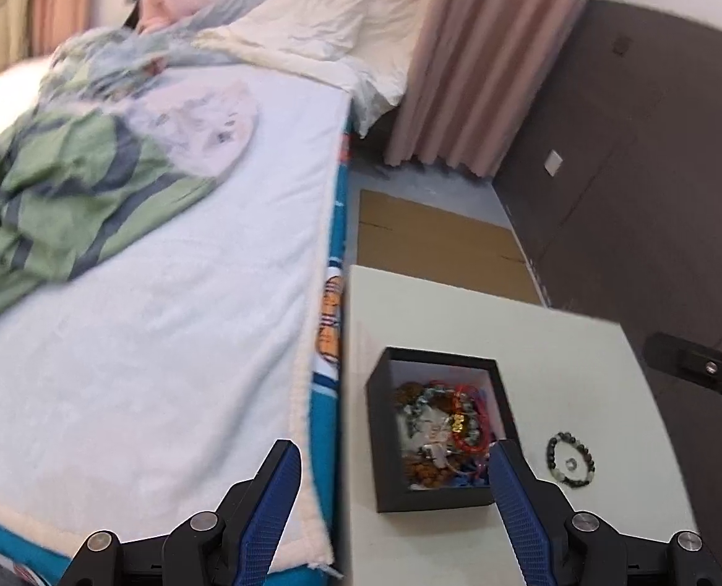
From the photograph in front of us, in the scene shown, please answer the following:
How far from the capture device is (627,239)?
0.93 metres

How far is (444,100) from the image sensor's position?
1496 millimetres

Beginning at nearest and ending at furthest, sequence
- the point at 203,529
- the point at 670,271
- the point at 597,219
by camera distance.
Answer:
the point at 203,529, the point at 670,271, the point at 597,219

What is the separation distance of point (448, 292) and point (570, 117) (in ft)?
4.38

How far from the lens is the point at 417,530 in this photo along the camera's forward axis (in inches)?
9.69

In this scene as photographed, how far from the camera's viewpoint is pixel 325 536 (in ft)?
0.74

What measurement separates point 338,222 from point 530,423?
1.167 ft

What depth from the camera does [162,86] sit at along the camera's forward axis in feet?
2.63

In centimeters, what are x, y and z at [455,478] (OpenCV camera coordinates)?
(7.5, 14.7, 27.1)

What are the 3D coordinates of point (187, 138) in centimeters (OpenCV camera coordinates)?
(-28.3, -25.9, 54.2)

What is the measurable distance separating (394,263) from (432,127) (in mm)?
795

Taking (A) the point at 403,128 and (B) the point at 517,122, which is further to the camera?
(B) the point at 517,122

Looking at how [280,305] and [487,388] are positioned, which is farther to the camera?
[280,305]

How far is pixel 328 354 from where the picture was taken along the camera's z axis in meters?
0.36

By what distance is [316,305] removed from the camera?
38.9 cm

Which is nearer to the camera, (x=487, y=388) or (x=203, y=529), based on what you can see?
(x=203, y=529)

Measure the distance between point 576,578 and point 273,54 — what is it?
1.33 m

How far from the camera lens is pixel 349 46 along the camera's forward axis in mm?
1291

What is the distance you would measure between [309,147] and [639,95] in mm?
1109

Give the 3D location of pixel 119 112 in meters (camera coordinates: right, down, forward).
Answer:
(-0.379, -0.295, 0.460)

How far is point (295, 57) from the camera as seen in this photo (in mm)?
1032

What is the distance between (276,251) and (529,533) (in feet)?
1.30

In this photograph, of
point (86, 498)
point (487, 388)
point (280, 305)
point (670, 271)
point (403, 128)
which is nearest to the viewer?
point (86, 498)
